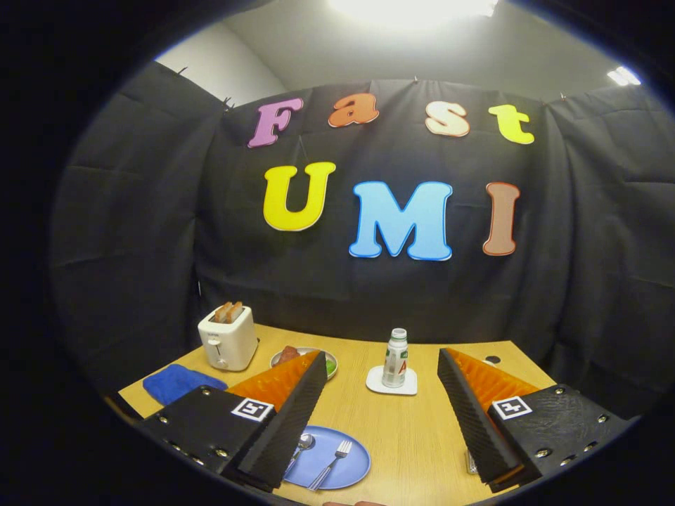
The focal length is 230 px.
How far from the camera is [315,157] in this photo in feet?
2.55

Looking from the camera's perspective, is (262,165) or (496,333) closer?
(496,333)

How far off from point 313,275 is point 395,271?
285 mm

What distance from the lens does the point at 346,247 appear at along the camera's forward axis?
0.77 meters

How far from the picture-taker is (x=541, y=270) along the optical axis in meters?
0.58

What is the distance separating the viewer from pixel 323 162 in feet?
2.53

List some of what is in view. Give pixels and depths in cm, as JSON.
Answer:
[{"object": "small bottle", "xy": [394, 358], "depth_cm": 48.8}, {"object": "toaster", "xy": [228, 341], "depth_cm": 51.2}, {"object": "square black-and-white coded marker", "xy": [252, 408], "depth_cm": 6.5}]

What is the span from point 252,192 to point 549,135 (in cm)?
126.5

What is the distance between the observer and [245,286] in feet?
2.94

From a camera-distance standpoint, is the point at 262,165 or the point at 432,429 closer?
the point at 432,429

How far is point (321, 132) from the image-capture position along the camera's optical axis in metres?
0.77

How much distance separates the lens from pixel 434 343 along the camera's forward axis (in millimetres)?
726

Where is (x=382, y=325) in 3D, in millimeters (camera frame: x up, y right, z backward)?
(-296, 150, -768)

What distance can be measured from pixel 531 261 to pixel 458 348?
46.3 centimetres

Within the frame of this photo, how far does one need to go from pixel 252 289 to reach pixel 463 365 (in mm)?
897

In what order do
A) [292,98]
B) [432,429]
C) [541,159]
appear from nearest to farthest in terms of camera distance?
1. [432,429]
2. [541,159]
3. [292,98]

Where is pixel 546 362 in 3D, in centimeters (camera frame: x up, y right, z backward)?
(-54.1, 85.1, -55.9)

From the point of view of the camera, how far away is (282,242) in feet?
2.73
